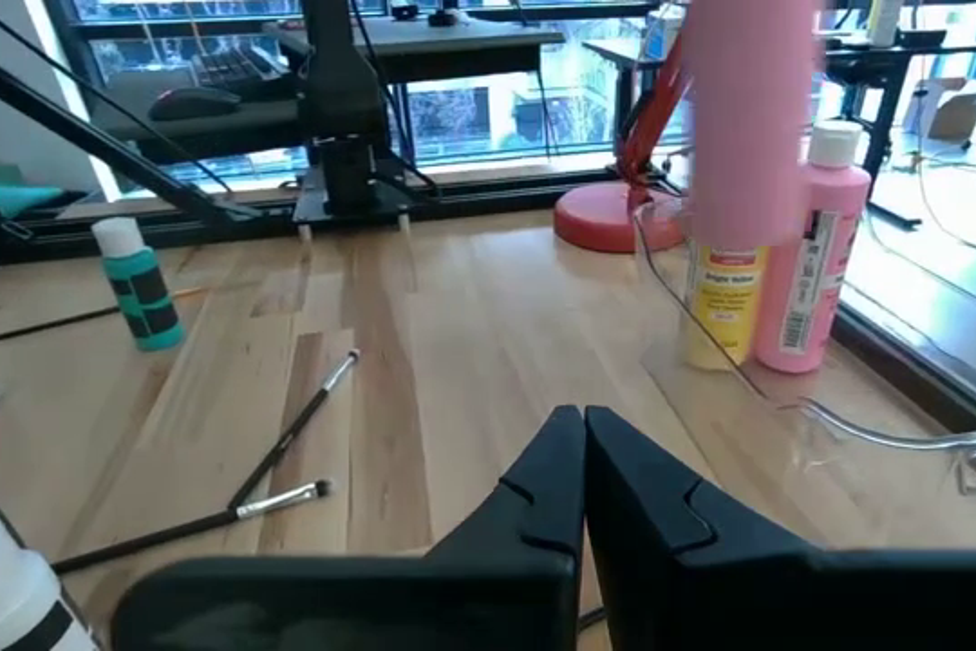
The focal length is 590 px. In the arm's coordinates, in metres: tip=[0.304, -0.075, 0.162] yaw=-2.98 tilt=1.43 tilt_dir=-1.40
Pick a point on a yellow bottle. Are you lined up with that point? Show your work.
Yellow bottle: pixel (727, 302)
Where the gripper would land if it went straight down: below the picture
Offset right in the picture ≈ 0.113 m
Offset up in the picture ≈ 0.262 m
Picture right, in the arm's axes = (cos(yaw), sin(yaw)) = (cos(-2.98), sin(-2.98)) = (-0.987, -0.161)
Picture up, in the arm's axes = (-sin(yaw), cos(yaw)) = (0.161, -0.987)
Move = offset right * picture right + offset up * picture up = 0.113 * (-0.987, -0.161) + 0.262 * (0.161, -0.987) = (-0.069, -0.277) m
Goal = tip + move = (0.304, -0.075) + (-0.069, -0.277) = (0.235, -0.352) m
Length of the move = sqrt((-0.069)^2 + (-0.277)^2) = 0.285 m
Lined up (within 0.02 m)? 0.285 >= 0.02, so no
